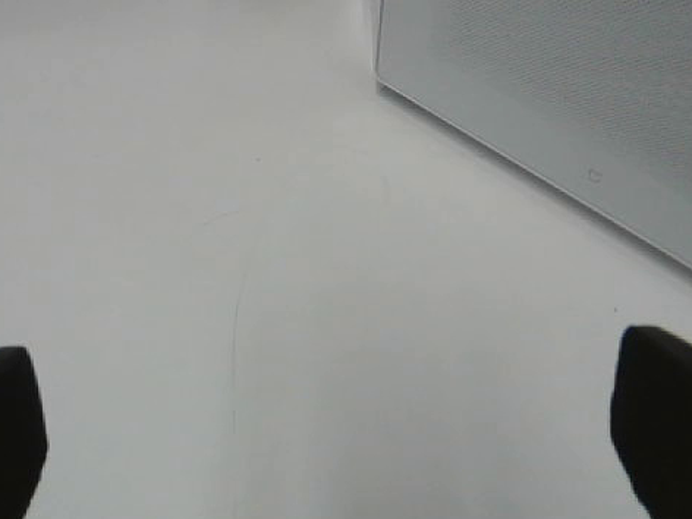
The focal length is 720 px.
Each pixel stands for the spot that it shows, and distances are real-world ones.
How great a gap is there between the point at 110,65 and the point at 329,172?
0.213 meters

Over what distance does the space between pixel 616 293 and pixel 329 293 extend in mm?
171

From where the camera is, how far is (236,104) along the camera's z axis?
0.543 m

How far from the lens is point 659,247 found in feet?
1.459

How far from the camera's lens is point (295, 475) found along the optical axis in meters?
0.369

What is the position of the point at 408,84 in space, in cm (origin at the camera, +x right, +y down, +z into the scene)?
(4.5, -12.7, 51.8)

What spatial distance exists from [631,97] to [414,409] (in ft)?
0.657

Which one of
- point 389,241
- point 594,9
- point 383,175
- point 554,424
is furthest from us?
point 383,175

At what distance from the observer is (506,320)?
42.7 cm

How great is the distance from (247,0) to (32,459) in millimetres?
575

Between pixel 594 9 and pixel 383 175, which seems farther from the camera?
pixel 383 175

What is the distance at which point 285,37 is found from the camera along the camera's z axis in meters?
0.597

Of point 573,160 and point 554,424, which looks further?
point 573,160

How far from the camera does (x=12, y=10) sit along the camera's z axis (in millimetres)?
617

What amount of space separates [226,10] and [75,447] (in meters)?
0.398

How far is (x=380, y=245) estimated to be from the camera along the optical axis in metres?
0.461

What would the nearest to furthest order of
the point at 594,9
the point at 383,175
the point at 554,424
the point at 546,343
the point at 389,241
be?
the point at 594,9 → the point at 554,424 → the point at 546,343 → the point at 389,241 → the point at 383,175

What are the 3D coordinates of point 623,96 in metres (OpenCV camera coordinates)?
(0.146, -0.086, 0.384)

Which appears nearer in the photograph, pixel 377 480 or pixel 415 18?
pixel 377 480

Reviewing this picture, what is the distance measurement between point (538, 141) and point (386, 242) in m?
0.114

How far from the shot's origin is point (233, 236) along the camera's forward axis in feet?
1.522

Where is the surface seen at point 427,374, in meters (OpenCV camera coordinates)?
(0.045, 0.063, 0.405)

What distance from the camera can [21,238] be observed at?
46.1cm
